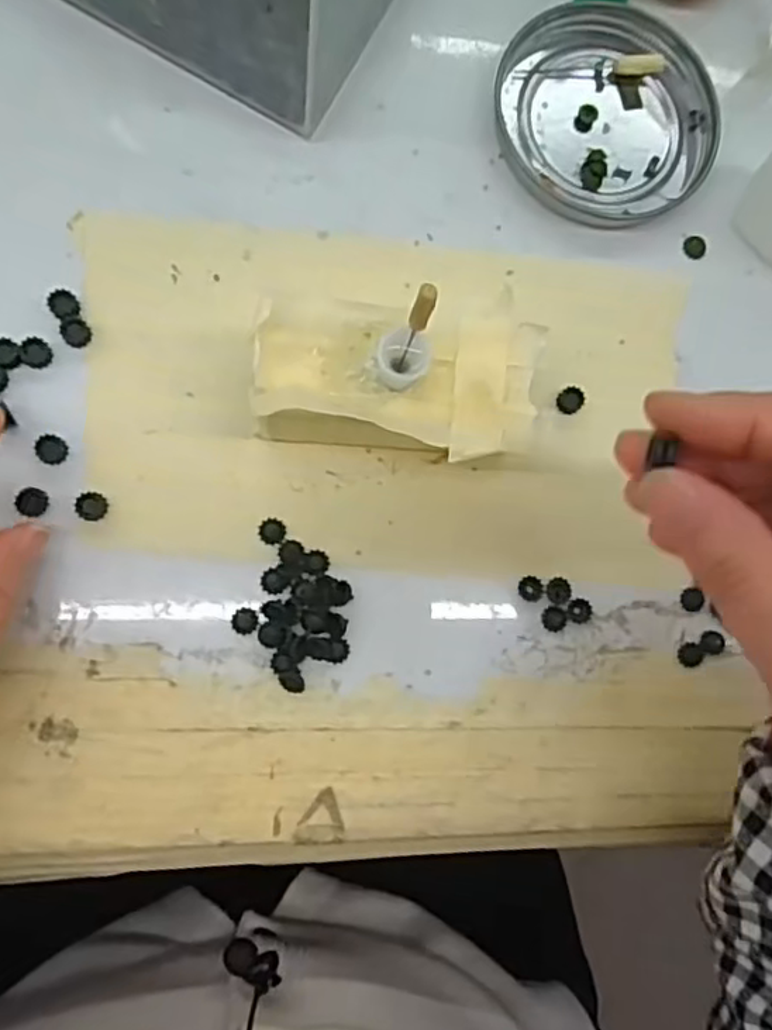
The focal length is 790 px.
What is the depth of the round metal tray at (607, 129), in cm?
27.8
